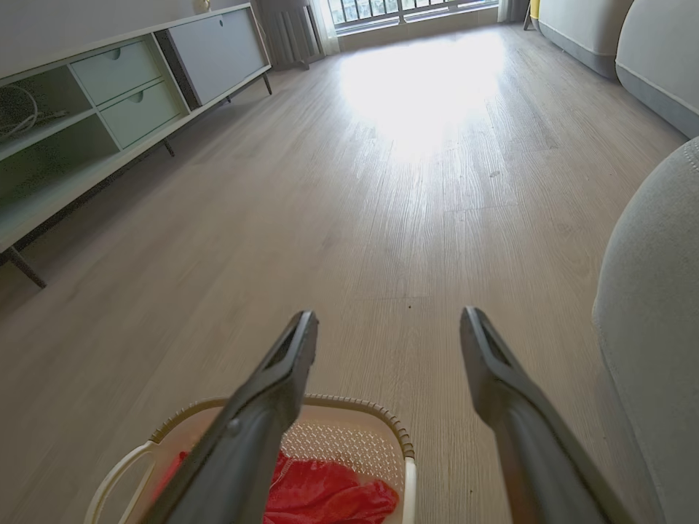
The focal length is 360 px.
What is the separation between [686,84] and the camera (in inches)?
30.90

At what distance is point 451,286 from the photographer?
686 mm

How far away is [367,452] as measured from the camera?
0.369m

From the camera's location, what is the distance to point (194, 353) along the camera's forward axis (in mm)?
731

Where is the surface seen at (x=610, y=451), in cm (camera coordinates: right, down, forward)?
(31.6, 23.1, 40.3)

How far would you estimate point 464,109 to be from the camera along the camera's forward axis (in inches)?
56.38

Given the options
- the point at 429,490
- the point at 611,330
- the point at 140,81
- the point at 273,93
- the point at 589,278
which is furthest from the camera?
the point at 273,93

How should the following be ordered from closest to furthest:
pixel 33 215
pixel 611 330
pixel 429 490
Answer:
1. pixel 611 330
2. pixel 429 490
3. pixel 33 215

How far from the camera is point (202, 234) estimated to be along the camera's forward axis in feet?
3.677

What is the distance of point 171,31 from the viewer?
155.0cm

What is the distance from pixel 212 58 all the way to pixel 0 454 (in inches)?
69.63

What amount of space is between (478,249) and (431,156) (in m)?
0.515

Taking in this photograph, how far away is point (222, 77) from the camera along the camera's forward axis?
187.6 cm

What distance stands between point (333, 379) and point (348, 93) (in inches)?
72.92

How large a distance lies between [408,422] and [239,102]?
8.279ft

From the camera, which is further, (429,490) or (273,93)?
(273,93)

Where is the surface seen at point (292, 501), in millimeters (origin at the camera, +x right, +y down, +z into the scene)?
(-61, 260, 396)

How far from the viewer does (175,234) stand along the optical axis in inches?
45.83

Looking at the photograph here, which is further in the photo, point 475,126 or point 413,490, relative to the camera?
point 475,126

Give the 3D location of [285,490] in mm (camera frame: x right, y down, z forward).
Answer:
(-71, 253, 405)

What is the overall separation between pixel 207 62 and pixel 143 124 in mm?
545

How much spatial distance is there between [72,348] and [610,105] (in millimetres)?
1710

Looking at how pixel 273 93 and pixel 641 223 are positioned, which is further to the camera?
pixel 273 93
